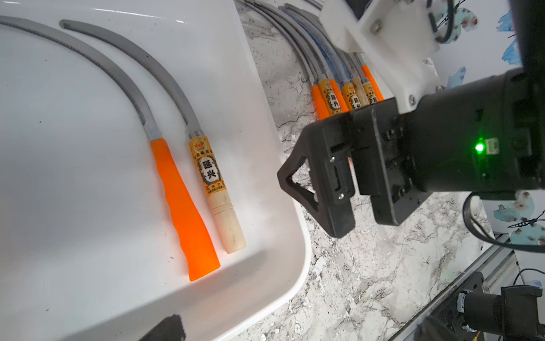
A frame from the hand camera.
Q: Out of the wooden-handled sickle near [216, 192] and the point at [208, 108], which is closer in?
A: The wooden-handled sickle near [216, 192]
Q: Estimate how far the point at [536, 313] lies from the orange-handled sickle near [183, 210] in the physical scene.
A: Approx. 504 mm
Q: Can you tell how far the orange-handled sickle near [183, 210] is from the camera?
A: Approx. 256 mm
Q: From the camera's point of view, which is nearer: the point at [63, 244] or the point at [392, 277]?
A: The point at [63, 244]
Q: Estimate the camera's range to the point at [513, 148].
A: Approx. 94 mm
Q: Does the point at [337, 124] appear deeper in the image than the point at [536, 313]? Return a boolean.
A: False
